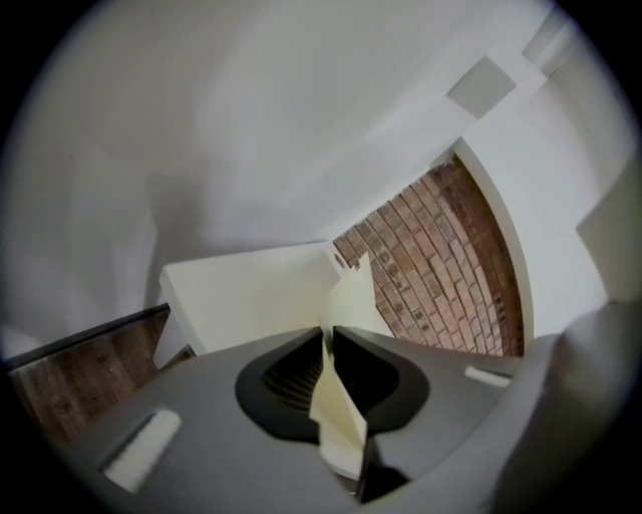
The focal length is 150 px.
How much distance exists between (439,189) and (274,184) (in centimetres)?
66.2

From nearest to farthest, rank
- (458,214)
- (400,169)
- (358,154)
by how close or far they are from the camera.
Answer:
1. (358,154)
2. (400,169)
3. (458,214)

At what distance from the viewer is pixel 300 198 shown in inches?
15.33

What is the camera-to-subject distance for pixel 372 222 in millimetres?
618

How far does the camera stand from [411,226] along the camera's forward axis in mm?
578

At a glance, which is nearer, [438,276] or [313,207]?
[313,207]

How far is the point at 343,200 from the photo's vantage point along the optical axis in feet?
1.558

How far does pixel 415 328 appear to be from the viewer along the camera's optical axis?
2.012 ft

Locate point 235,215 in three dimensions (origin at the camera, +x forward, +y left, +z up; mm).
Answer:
(329, 213, 95)

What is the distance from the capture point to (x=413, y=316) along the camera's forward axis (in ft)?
2.006

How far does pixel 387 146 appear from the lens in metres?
0.336

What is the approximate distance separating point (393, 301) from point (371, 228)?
1.128 ft

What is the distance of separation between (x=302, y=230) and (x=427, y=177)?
583mm

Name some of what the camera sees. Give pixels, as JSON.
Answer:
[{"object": "folder", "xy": [345, 311]}]

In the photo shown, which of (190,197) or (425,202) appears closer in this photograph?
(190,197)

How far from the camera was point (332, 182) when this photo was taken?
0.388 metres

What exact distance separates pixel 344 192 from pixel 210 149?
1.191 feet

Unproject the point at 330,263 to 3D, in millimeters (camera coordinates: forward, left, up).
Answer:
(486, -24, -29)
